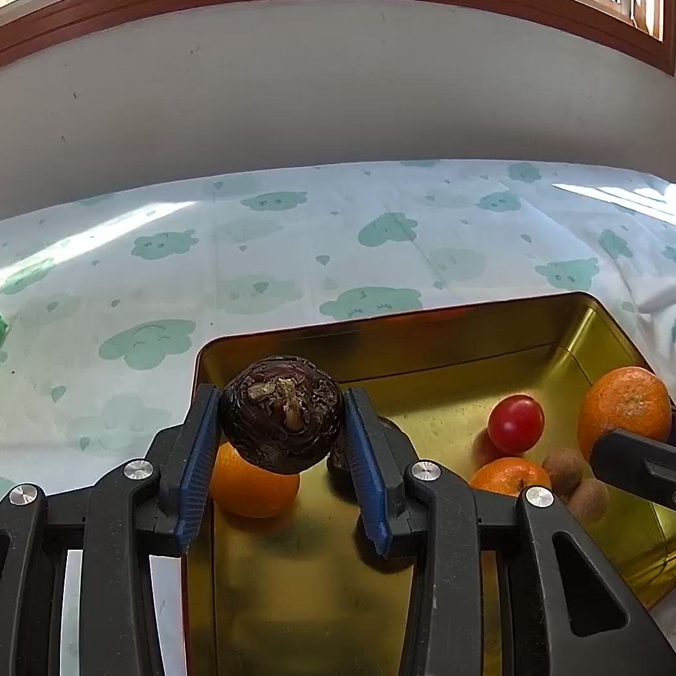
### Estimate how far from the lens the gold tin tray at [283, 599] is. Roughly is fine. Tell me briefly.
5in or so.

### Estimate how far from the lens the dark round fruit at [279, 412] is. Roughly is fine. Tell me briefly.
4in or so.

### Estimate how far from the lens the red tomato at [517, 418] is. Roughly is fine. Tell me briefly.
6in or so.

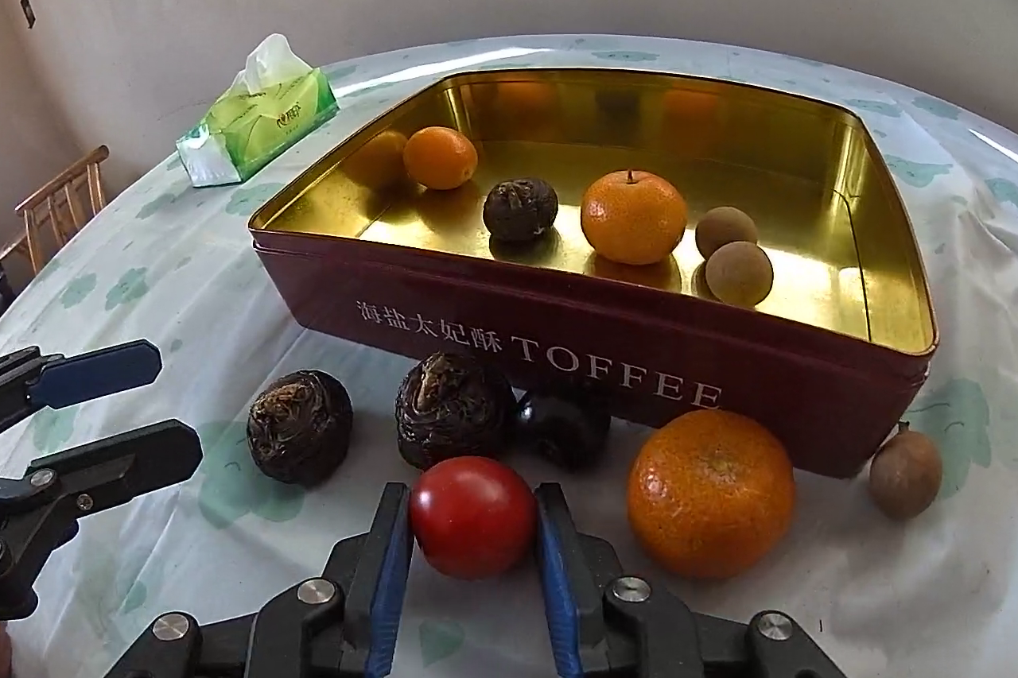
### Estimate how far from the lens the orange at [711, 494] is. Roughly is fine. Tell me briefly.
4in or so.

### Estimate how far from the lens the dark brown fruit at [300, 420] is. Roughly is fine. Tell me briefly.
6in or so.

### Estimate how far from the lens the red tomato at [472, 513] is. Roughly is fine. Tell me briefly.
4in or so.

